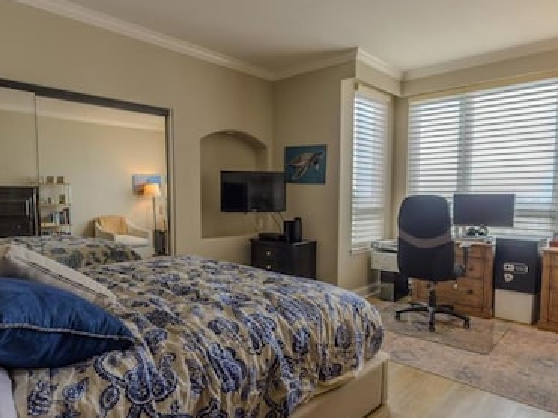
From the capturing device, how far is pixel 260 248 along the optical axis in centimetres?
426

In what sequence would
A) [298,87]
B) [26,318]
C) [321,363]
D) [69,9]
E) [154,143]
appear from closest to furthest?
[26,318] → [321,363] → [69,9] → [154,143] → [298,87]

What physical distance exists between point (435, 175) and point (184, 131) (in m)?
2.94

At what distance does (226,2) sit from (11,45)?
1.58 metres

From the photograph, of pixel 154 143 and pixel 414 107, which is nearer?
pixel 154 143

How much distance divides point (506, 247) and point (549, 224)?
1.85 ft

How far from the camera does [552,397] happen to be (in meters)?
2.33

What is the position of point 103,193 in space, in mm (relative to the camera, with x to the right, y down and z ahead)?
(-1482, -130, 3203)

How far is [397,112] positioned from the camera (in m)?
4.86

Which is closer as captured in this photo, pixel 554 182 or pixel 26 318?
pixel 26 318

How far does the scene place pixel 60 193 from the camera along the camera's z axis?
298 cm

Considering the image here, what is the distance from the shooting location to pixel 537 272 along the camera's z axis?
11.9 feet

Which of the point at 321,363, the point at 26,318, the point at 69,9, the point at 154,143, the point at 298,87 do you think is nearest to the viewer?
the point at 26,318

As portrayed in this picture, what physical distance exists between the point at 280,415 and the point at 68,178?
2.49m

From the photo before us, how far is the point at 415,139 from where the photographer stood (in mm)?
4723

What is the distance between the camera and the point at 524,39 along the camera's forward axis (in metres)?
3.67

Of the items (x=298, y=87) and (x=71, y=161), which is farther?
(x=298, y=87)

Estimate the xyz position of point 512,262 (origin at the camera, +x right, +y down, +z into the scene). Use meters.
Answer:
(2.26, 0.52, 3.72)

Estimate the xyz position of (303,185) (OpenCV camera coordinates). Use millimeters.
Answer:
(276, -265, 4430)

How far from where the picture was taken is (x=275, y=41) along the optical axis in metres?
3.70

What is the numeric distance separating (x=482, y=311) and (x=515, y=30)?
8.70ft

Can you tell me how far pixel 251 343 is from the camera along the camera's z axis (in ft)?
4.91

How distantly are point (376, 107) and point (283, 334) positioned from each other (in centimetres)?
361
